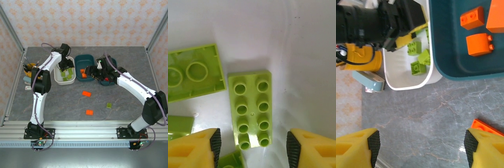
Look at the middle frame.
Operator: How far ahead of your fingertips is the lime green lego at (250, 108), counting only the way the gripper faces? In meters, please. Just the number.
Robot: 0.026
